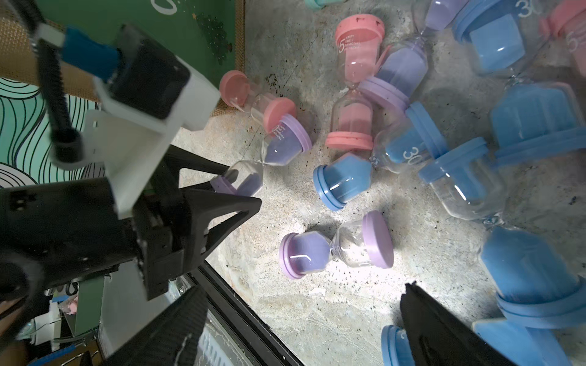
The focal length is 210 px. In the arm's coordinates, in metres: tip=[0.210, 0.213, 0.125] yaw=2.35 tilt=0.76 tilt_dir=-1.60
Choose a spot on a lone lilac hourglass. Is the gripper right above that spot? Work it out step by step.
Lone lilac hourglass: at (336, 246)
Where the gripper would land: (358, 253)
Offset right in the image: about -0.020 m
Offset up in the image: about 0.001 m
Image right, in the arm's axes = (cos(yaw), sin(yaw)) = (cos(2.35), sin(2.35)) = (-0.703, 0.711)
Image up, in the arm's axes = (-sin(yaw), cos(yaw)) = (-0.711, -0.703)
Move = offset right * image right + offset up * image up = -0.020 * (-0.703, 0.711) + 0.001 * (-0.711, -0.703) = (0.013, -0.015) m
Goal = tip + move = (0.210, 0.213) + (0.013, -0.015) = (0.223, 0.198) m
Length of the move = sqrt(0.013^2 + (-0.015)^2) = 0.01985 m
Lined up (within 0.02 m)? 0.01985 < 0.02, so yes
